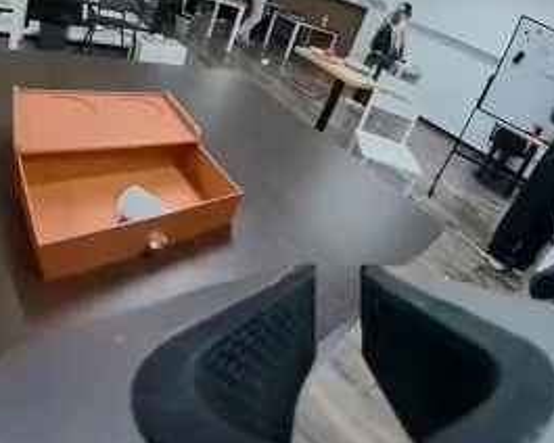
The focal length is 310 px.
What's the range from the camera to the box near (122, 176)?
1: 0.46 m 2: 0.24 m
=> 1: 0.46 m
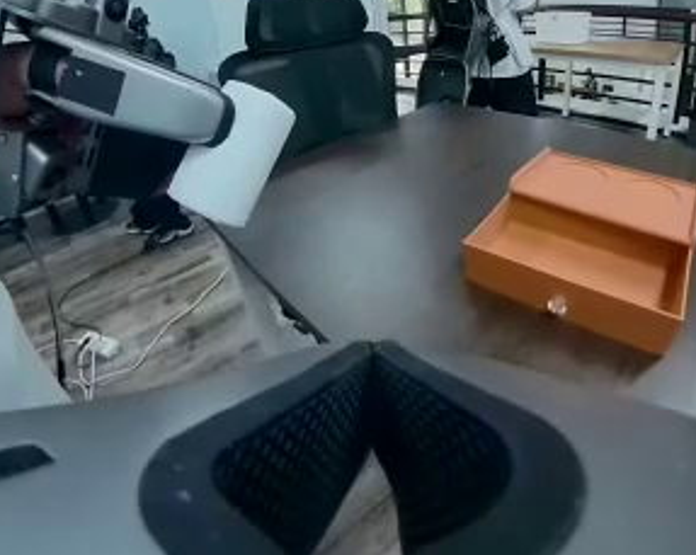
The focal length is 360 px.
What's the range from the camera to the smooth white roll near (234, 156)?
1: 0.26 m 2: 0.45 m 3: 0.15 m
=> 3: 0.15 m
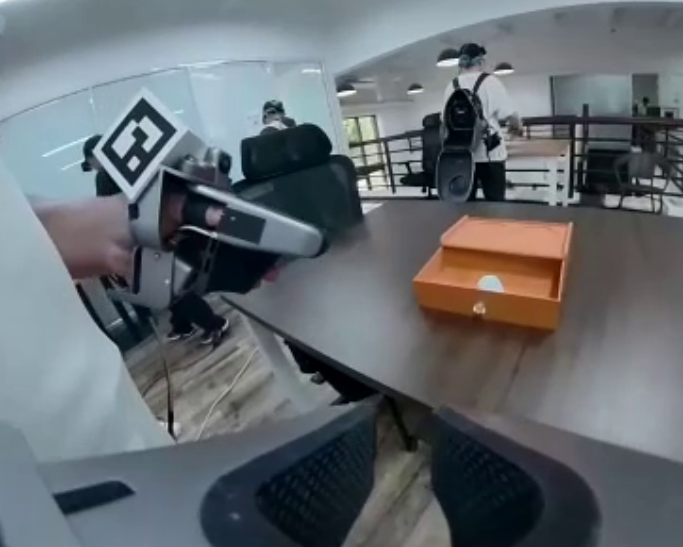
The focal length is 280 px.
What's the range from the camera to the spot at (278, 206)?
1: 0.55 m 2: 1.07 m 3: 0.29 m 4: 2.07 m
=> 2: 1.07 m
